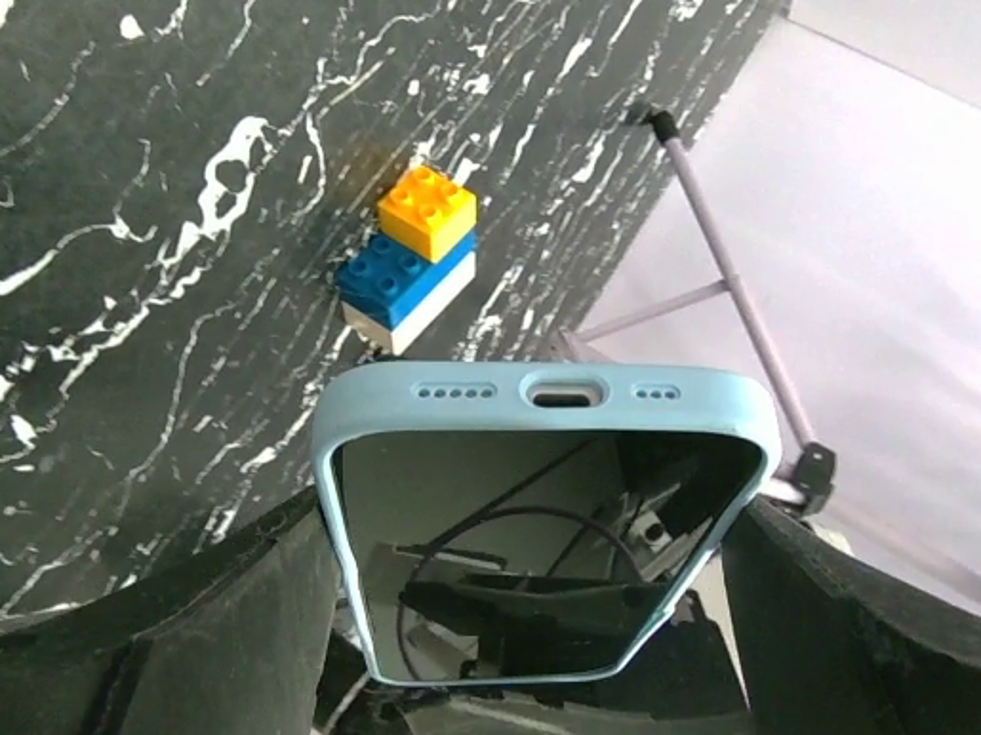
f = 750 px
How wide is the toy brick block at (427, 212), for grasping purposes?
3.6 centimetres.
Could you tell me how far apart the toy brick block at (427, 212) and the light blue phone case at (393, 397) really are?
23.8 centimetres.
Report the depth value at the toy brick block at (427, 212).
32.9 centimetres.
